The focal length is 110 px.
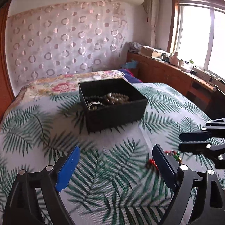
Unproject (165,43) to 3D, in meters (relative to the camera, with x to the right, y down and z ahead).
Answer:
(0.978, -1.346, 1.530)

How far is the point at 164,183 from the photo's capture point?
0.129 m

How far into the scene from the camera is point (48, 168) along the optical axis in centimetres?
6.4

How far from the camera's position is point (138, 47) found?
177.2cm

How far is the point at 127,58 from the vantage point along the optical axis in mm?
2074

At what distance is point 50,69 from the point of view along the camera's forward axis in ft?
5.307

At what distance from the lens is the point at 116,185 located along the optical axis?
13.0 centimetres

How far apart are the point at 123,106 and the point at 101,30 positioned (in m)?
2.043

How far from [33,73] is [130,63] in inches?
72.04

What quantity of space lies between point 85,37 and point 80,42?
133mm

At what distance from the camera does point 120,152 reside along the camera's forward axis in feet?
0.583

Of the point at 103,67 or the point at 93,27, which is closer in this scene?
the point at 93,27

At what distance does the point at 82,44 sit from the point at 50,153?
201.0cm

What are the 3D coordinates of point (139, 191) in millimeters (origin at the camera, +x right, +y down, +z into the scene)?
(39, 116, 122)

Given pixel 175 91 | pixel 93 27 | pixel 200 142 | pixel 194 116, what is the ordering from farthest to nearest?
pixel 93 27 > pixel 175 91 > pixel 194 116 > pixel 200 142

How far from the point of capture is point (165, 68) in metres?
1.331

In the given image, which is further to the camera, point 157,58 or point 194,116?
point 157,58
